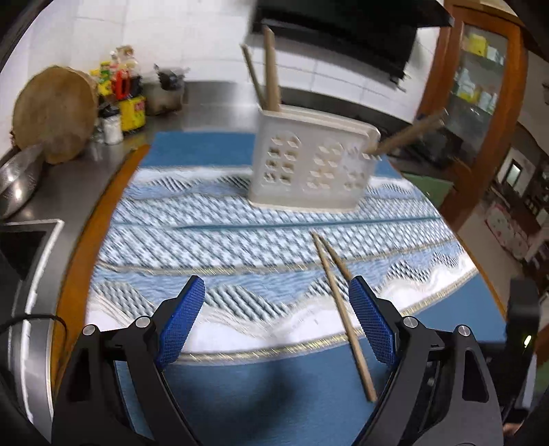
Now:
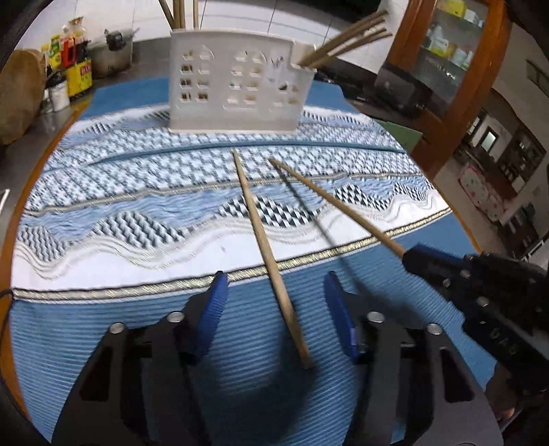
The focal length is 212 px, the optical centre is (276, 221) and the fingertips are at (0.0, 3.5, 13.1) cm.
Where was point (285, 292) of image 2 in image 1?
[361, 353]
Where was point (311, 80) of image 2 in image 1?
[375, 166]
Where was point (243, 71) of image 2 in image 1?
[323, 160]
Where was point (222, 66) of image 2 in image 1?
[306, 153]
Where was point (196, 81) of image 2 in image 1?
[281, 164]
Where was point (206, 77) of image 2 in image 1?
[292, 162]
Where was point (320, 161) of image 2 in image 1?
[378, 239]
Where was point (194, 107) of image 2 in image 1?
[278, 187]
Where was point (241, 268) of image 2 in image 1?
[330, 336]
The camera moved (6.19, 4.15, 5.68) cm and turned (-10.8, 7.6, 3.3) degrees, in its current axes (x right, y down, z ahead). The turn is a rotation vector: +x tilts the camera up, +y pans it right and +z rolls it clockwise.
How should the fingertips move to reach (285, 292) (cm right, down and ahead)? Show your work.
Match in image 1: (361, 353)
Lens distortion: too large to triangulate
Depth by eye ~ 15.2 cm
Right of the camera ~ 0.6 cm
Down from the camera ~ 5.3 cm
From the fingertips = (right, down, depth) - fingertips = (0.6, 5.3, 15.2) - (0.0, 3.5, 13.1) = (0.6, 1.8, 2.1) cm
Is that point where the fingertips would close? no
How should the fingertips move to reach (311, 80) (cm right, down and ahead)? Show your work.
Match in image 1: (375, 166)
Lens distortion: too large to triangulate
Depth by eye ~ 24.2 cm
Right of the camera ~ 4.8 cm
Down from the camera ~ -19.5 cm
From the fingertips = (right, down, depth) - fingertips = (4.8, -19.5, 24.2) - (0.0, 3.5, 13.1) = (4.8, -23.0, 11.1) cm
Is that point where the fingertips would close? no
